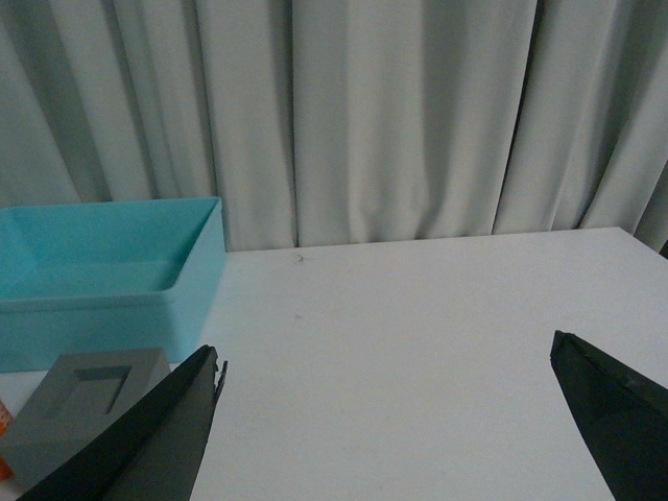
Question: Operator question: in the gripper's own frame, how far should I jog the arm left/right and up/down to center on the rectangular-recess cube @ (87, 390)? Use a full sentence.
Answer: In the gripper's frame, pointing the fingers straight at the rectangular-recess cube @ (87, 390) calls for a shift of 217mm left and 202mm down.

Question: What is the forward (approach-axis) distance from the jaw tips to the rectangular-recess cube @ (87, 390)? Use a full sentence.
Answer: The approach-axis offset between the TCP and the rectangular-recess cube @ (87, 390) is 166mm.

